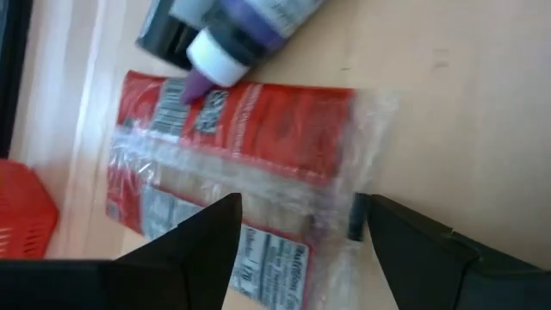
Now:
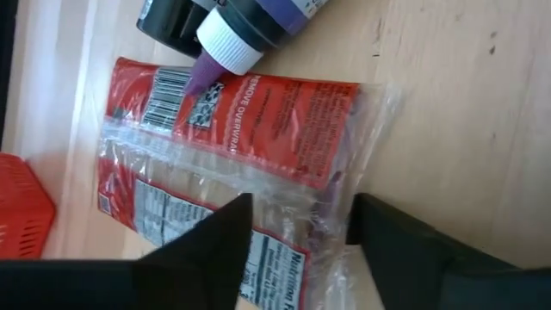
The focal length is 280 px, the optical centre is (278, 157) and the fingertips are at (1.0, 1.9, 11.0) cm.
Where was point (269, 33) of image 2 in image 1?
[253, 49]
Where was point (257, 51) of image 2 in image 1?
[245, 65]
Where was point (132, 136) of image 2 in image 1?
[141, 143]
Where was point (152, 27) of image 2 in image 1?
[151, 45]
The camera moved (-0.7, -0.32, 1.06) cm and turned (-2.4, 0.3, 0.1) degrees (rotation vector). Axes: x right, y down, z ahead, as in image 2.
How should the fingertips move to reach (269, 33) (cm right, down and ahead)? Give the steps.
In image 1: (253, 49)
Lens distortion: small
Without the rotation = (253, 49) rotated by (2.4, -0.3, -0.1) degrees = (251, 35)
Shift in x = 251 - 269 = -18 px
Pixels from centre = 251 - 278 = -27 px
Depth = (focal length × move right - pixels from centre × move ahead) / shift = (280 × (-0.7) - (-27) × 1.06) / (-18) = (-196 - (-28.62)) / (-18) = -167.38 / (-18) = 9.3 cm
Right of the camera = (x - centre x) × depth / focal length = (269 - 278) × 9.3 / 280 = -0.3 cm
Down from the camera = (y - centre y) × depth / focal length = (33 - 157) × 9.3 / 280 = -4.1 cm
From the fingertips = (right, down, depth) - fingertips = (-0.3, -4.1, 9.3) - (1.0, 1.9, 11.0) = (-1.3, -6.0, -1.7) cm
Between the fingers? no
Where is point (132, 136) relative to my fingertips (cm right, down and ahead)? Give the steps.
In image 1: (141, 143)
Lens distortion: small
Without the rotation = (141, 143) rotated by (2.4, -0.3, -0.1) degrees = (139, 131)
Shift in x = 139 - 132 = 7 px, too small to triangulate
Depth by eye ≈ 14.0 cm
Right of the camera = (x - centre x) × depth / focal length = (132 - 278) × 14.0 / 280 = -7.3 cm
Down from the camera = (y - centre y) × depth / focal length = (136 - 157) × 14.0 / 280 = -1.1 cm
From the fingertips = (right, down, depth) - fingertips = (-7.3, -1.1, 14.0) - (1.0, 1.9, 11.0) = (-8.3, -3.0, 3.0) cm
Between the fingers? no
